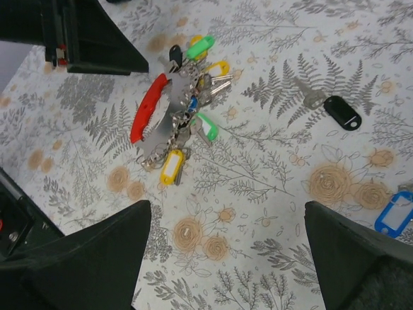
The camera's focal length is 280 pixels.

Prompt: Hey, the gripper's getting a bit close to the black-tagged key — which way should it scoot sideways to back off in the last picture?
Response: left

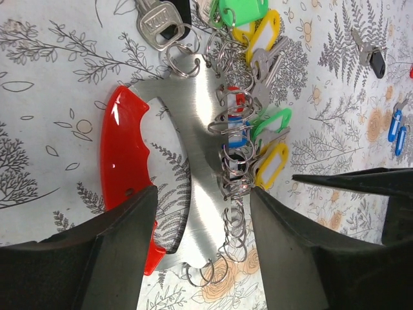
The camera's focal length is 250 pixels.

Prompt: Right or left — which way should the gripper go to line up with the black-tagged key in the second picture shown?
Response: right

